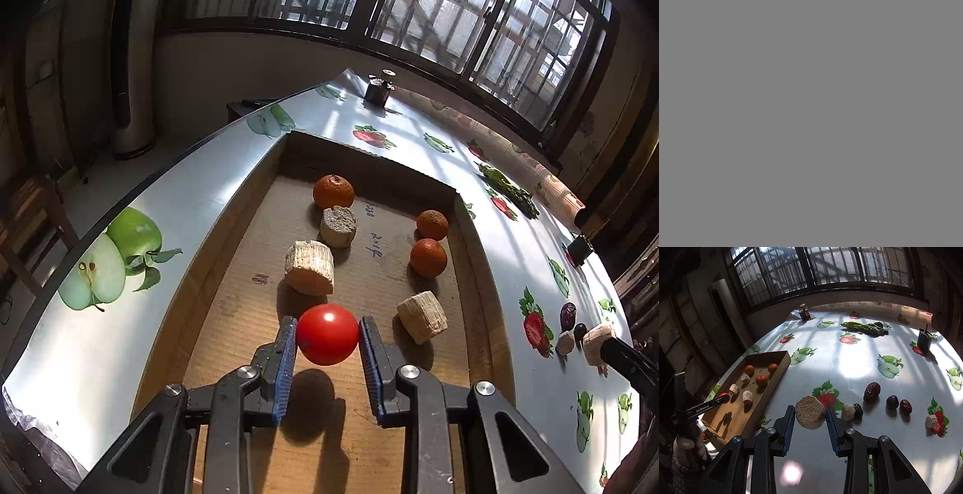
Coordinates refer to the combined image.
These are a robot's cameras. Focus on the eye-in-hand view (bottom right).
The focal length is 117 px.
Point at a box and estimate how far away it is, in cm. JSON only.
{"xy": [780, 373], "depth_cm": 30.2}
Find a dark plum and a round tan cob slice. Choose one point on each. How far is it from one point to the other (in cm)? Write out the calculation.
Dark plum: at (892, 401), depth ≈ 16.7 cm
Round tan cob slice: at (809, 412), depth ≈ 10.5 cm
Difference in the image plane ≈ 14.9 cm
Depth difference = 16.7 − 10.5 = 6.2 cm
Total distance = √(difference in the image plane² + depth difference²) = √(14.9² + 6.2²) = 16.1 cm
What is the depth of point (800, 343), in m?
0.422
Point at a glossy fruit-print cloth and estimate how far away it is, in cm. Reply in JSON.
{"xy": [849, 365], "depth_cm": 28.0}
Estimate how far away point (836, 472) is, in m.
0.130
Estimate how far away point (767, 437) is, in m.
0.068
